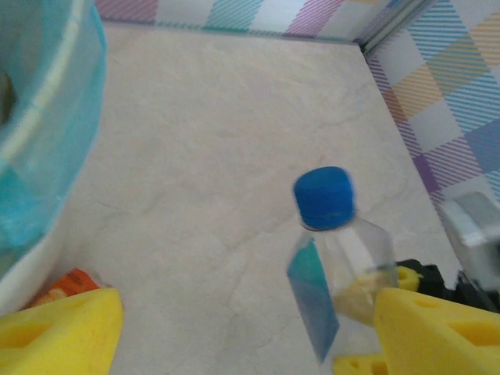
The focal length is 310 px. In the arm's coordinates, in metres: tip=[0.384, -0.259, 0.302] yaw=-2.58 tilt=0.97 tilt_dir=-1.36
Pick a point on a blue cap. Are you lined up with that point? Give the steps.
Blue cap: pixel (323, 191)
Going straight down, the gripper lands at: (129, 322)
Gap right in the picture: about 0.052 m
Gap up in the picture: about 0.055 m
Picture right, in the arm's axes = (cos(yaw), sin(yaw)) = (cos(-2.58), sin(-2.58)) = (-0.846, -0.533)
Picture up, in the arm's axes = (-sin(yaw), cos(yaw)) = (0.533, -0.846)
Move = gap right * picture right + gap up * picture up = 0.052 * (-0.846, -0.533) + 0.055 * (0.533, -0.846) = (-0.015, -0.074) m
New position = tip + move = (0.384, -0.259) + (-0.015, -0.074) = (0.369, -0.333) m
Length of the move = sqrt((-0.015)^2 + (-0.074)^2) = 0.076 m
Lined up (within 0.02 m)? 0.076 >= 0.02, so no
